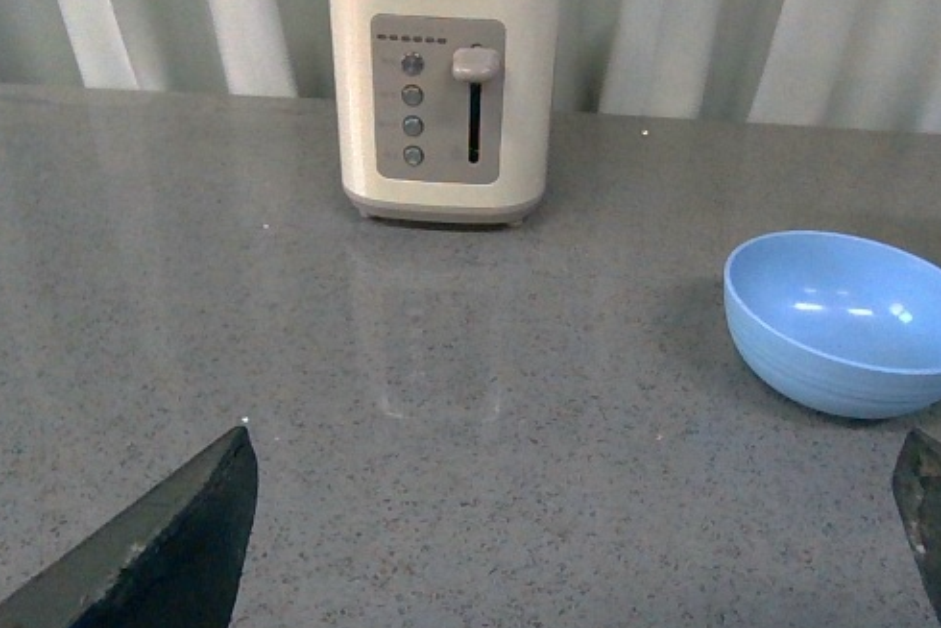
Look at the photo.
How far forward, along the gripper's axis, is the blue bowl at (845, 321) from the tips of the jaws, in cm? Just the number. 30.9
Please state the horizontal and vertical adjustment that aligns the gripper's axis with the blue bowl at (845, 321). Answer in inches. right 7.9 and down 6.8
